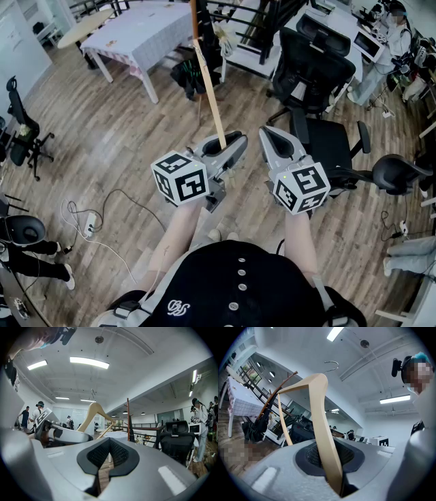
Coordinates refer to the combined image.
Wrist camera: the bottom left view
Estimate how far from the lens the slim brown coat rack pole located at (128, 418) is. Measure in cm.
98.9
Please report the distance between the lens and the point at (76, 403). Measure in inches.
182.3
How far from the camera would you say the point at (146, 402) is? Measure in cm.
460.2
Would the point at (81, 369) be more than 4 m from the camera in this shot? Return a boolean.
false
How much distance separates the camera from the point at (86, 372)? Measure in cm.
224.3
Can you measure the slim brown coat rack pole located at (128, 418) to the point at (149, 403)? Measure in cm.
550.1
